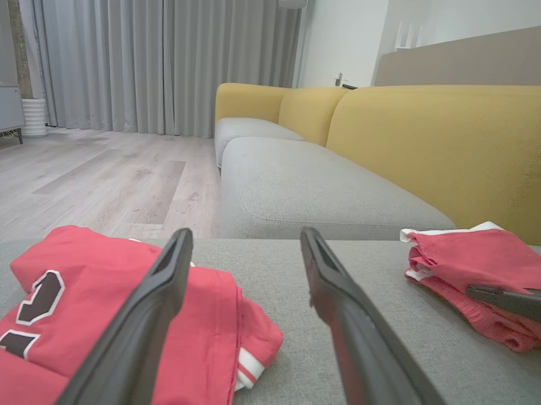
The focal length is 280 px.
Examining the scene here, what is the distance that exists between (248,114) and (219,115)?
0.995ft

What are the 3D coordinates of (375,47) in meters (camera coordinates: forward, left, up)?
(1.789, -0.644, 0.963)

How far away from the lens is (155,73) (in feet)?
10.415

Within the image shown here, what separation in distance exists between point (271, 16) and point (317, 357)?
378.9 centimetres

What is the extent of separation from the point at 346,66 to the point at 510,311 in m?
2.225

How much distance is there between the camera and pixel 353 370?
0.063 meters

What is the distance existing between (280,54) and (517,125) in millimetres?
3213

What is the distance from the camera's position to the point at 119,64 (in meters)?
3.052

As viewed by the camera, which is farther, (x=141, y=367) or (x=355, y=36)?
(x=355, y=36)

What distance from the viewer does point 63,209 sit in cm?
119.3

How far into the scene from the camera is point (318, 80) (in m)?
2.686

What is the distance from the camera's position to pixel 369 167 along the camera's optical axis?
1.217 m

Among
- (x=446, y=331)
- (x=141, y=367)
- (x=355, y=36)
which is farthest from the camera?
(x=355, y=36)

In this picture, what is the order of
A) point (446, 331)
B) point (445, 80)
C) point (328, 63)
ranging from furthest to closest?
point (328, 63) > point (445, 80) > point (446, 331)

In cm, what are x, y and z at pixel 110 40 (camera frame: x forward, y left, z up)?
(295.8, 178.9, 182.8)

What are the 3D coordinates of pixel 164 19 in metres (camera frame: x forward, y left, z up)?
(3.010, 1.176, 2.051)

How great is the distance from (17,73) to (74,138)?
0.725 metres

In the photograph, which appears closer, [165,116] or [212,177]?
[212,177]

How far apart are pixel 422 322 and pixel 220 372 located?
0.664 ft

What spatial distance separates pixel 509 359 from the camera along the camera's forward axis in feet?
0.795

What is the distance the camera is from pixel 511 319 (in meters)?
0.250

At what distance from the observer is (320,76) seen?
263.7 centimetres
